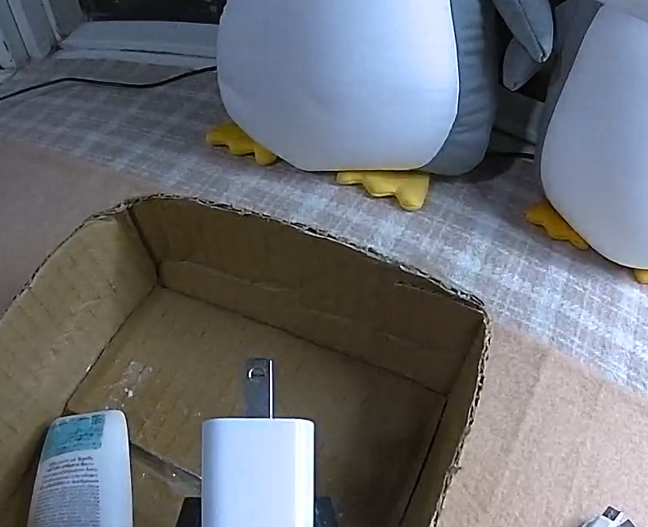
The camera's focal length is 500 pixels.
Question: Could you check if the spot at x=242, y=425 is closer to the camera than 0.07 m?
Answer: No.

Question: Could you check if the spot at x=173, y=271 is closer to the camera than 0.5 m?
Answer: Yes.

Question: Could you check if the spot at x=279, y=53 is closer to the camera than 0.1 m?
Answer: No.

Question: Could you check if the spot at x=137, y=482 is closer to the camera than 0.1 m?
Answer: No.

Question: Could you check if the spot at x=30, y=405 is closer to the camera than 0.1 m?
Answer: No.

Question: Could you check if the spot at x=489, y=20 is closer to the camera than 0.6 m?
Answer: Yes.

